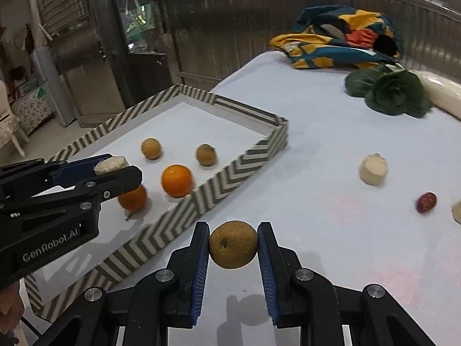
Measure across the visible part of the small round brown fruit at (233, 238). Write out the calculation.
Real size ≈ 2.3 cm
Endpoints: (233, 220), (233, 268)
Apparent size = 268 - 220 = 48 px
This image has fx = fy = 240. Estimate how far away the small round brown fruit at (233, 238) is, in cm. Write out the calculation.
Distance from the camera = focal length · real size / apparent size = 240 · 2.3 / 48 = 11.5 cm
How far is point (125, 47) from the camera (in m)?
1.623
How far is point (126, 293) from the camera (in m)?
0.071
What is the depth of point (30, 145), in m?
2.196
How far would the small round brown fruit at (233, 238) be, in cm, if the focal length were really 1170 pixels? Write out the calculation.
Distance from the camera = focal length · real size / apparent size = 1170 · 2.3 / 48 = 56.1 cm
